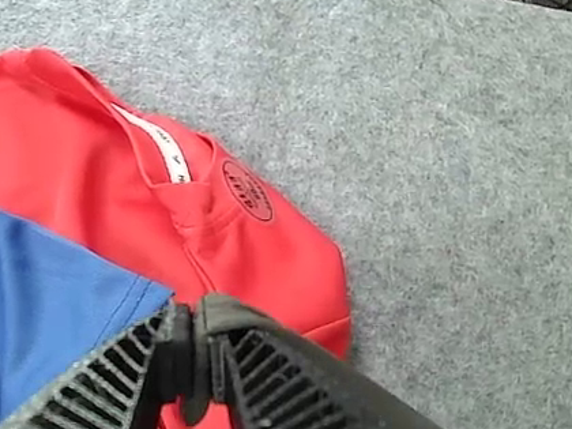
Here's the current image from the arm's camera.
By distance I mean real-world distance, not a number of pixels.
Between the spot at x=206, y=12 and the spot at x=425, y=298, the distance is 18 centimeters.
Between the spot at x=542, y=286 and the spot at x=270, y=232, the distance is 13 centimeters.
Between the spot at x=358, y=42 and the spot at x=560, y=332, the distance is 17 centimeters.
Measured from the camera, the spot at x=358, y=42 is 32 centimeters away.
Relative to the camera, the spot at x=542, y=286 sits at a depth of 29 centimeters.
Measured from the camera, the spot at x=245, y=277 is 24 centimeters away.
